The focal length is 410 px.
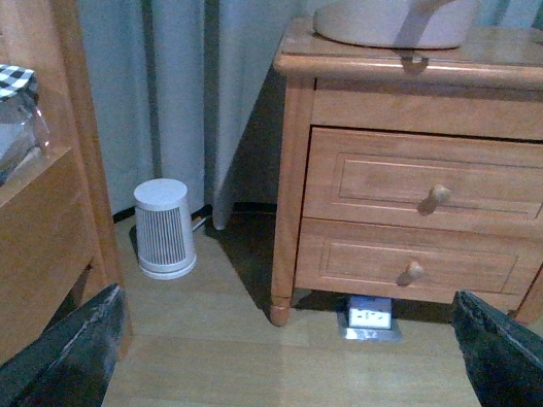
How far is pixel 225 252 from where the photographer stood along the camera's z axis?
999 mm

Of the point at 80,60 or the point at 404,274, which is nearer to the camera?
the point at 80,60

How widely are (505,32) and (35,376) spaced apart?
88.8cm

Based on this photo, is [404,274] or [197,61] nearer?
[404,274]

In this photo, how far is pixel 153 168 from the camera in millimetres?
1024

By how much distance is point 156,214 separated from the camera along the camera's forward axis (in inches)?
32.38

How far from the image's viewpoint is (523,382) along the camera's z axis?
7.9 cm

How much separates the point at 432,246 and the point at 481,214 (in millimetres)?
85

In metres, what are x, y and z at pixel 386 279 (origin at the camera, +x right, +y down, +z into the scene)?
(0.194, 0.129, 0.700)

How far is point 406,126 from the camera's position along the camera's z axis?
21.91 inches

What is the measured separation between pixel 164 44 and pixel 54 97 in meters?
0.428

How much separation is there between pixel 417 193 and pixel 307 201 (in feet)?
0.524

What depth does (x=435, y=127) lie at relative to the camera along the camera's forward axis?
55.4 cm

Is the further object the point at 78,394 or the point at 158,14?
the point at 158,14

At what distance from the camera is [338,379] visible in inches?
27.42

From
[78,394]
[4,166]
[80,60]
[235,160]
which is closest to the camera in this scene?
[78,394]

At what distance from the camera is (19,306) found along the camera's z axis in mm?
389

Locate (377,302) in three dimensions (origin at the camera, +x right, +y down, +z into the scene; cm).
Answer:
(20.4, 19.1, 79.9)

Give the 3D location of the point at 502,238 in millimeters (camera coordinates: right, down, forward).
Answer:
(350, 53, 636)

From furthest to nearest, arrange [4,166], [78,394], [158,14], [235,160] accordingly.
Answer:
[235,160] → [158,14] → [4,166] → [78,394]

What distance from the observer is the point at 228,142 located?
0.931m

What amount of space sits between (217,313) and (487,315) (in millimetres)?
776

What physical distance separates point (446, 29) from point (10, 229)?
55.4 cm
